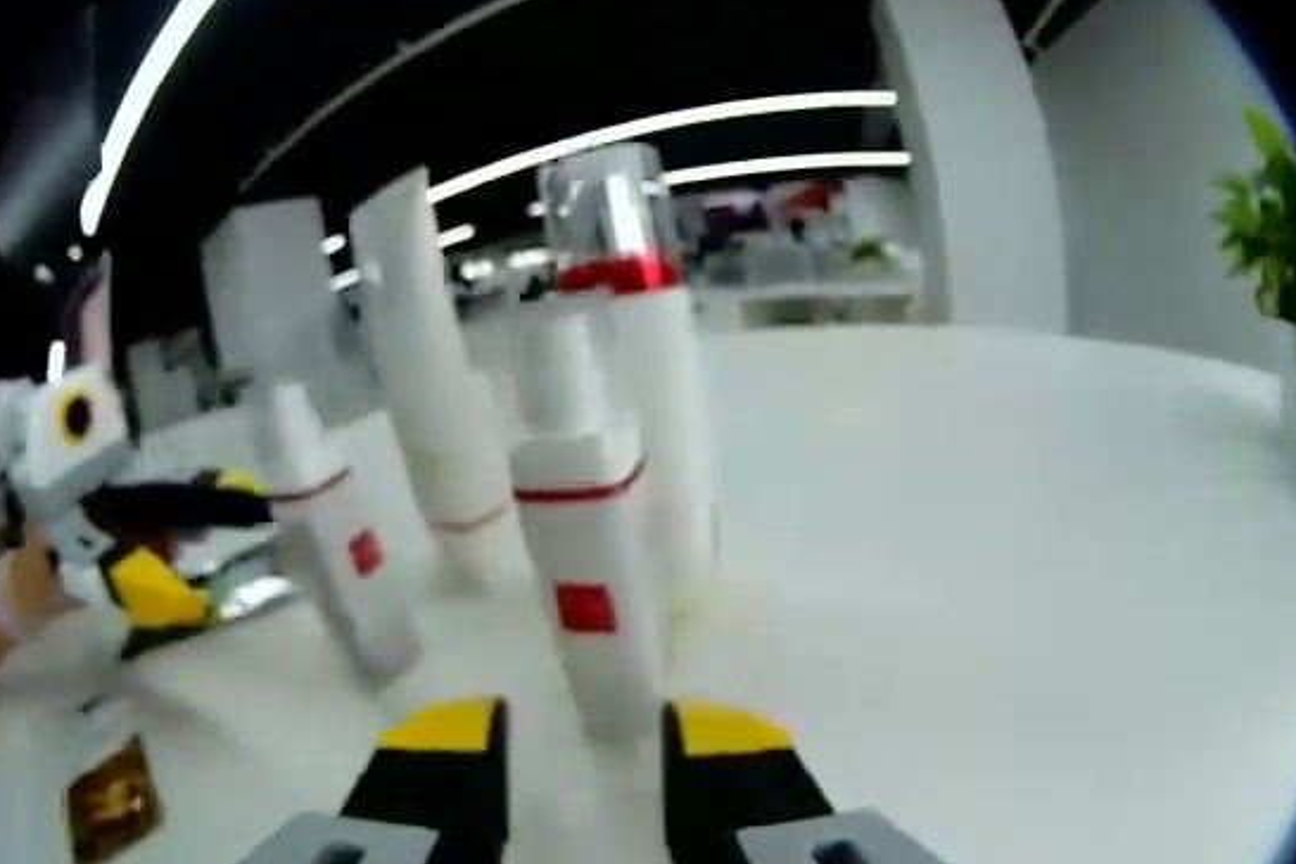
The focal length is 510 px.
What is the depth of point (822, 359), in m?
0.601
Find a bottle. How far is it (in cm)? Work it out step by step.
Position in the image: (577, 461)
Opposite edges: (522, 529), (640, 517)
Size in the image = √((640 - 522)² + (529 - 517)²) = 119 px
Real size ≈ 2.8 cm
Distance from the camera = focal length · real size / size in the image = 510 · 2.8 / 119 = 12.0 cm
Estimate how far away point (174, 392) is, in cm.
339.2
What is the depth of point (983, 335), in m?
0.649
